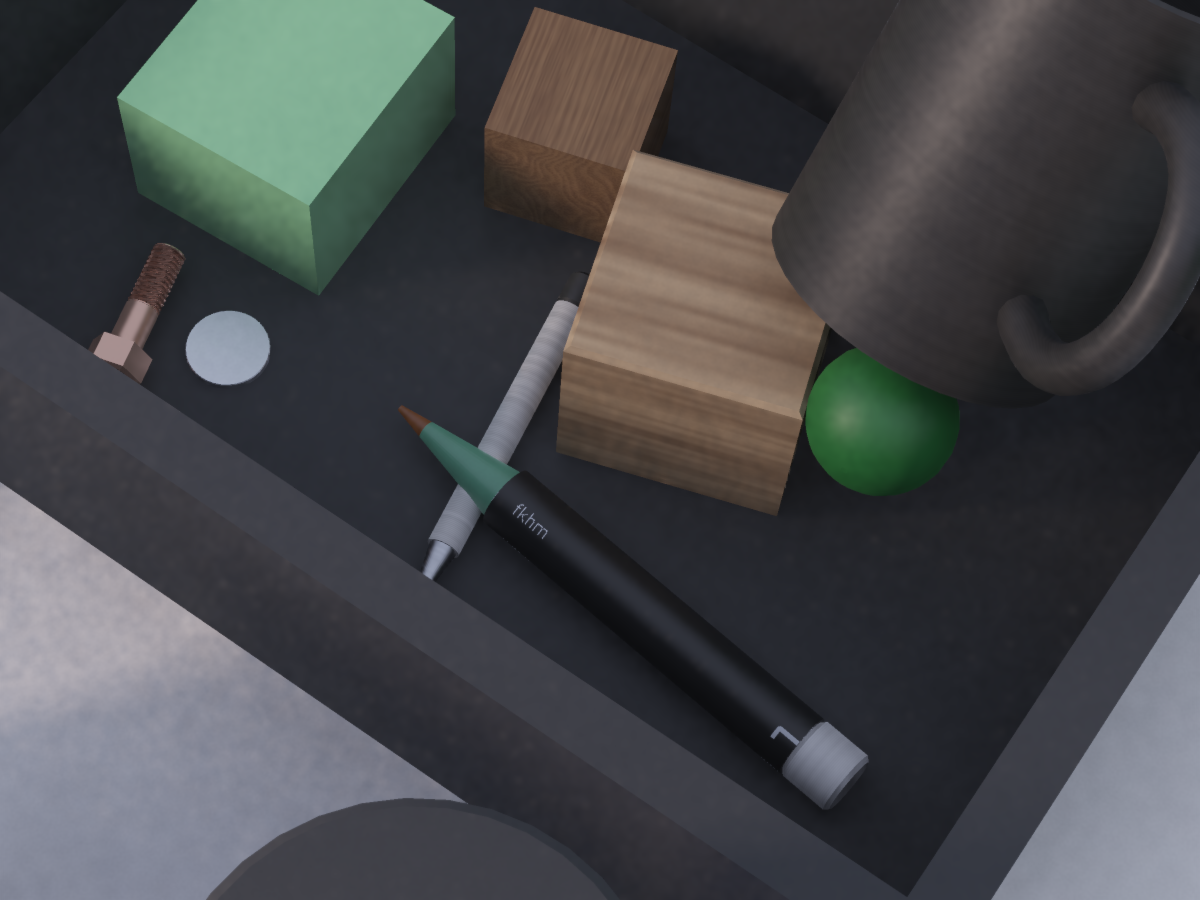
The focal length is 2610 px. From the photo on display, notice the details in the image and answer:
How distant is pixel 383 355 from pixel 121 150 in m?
0.08

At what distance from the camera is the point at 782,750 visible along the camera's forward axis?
0.55 m

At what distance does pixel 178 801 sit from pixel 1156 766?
21.0cm

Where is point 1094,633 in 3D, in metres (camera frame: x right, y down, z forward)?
(0.094, 0.035, 0.497)

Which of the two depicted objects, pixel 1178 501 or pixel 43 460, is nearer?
pixel 1178 501

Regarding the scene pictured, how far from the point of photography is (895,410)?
524mm

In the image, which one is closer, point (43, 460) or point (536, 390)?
point (43, 460)

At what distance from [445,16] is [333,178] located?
48mm

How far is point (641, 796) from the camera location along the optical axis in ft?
1.57

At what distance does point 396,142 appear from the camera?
1.955ft

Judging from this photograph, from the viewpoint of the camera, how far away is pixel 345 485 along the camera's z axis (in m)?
0.58

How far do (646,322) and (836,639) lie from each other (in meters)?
0.09

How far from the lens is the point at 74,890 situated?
54.3 centimetres

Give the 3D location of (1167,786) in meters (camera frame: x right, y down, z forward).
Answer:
(0.123, 0.073, 0.564)

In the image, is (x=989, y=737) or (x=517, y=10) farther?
(x=517, y=10)

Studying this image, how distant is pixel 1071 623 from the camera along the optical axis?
1.890 feet

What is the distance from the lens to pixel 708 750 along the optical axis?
1.836 feet
